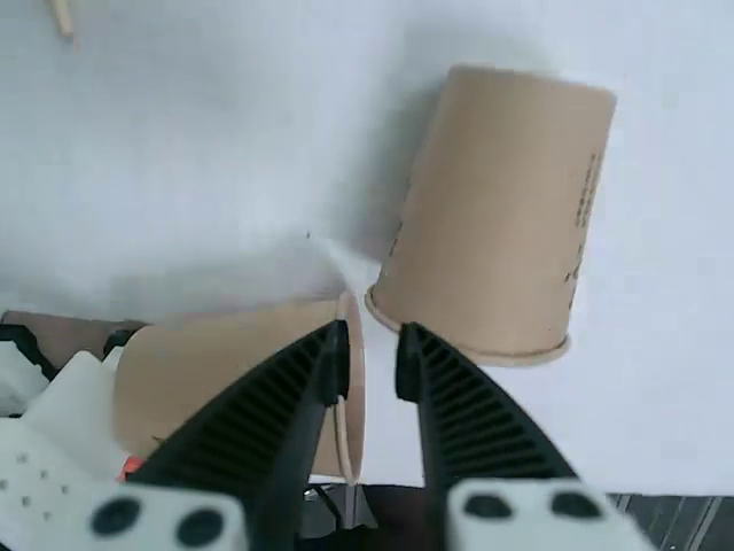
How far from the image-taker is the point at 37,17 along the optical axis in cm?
18.3

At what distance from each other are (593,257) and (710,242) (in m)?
0.051

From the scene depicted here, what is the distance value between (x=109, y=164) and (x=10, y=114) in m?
0.039

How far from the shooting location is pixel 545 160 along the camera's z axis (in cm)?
15.5

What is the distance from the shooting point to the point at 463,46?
0.193m

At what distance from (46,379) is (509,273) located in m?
0.209

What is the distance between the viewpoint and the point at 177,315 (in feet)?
0.757

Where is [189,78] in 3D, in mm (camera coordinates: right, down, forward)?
(-70, -73, 193)

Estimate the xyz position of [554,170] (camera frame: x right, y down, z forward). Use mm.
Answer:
(53, -32, 156)

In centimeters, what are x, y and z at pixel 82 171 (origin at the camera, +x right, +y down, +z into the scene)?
(-11.7, -4.1, 20.4)

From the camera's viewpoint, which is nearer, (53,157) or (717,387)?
(53,157)

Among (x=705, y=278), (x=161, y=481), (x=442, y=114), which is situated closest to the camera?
(x=161, y=481)

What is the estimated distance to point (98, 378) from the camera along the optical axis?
0.219m

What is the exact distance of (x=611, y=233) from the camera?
0.731 ft

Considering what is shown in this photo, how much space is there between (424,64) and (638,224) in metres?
0.113

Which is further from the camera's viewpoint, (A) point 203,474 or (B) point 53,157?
(B) point 53,157

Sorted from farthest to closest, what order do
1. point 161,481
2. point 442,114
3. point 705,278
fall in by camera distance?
1. point 705,278
2. point 442,114
3. point 161,481

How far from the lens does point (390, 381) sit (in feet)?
0.824

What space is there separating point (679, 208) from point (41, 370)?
287mm

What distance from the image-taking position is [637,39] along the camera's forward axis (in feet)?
0.634

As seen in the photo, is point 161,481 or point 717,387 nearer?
point 161,481

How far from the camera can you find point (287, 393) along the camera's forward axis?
0.347ft

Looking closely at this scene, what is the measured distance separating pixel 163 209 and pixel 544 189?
0.487ft
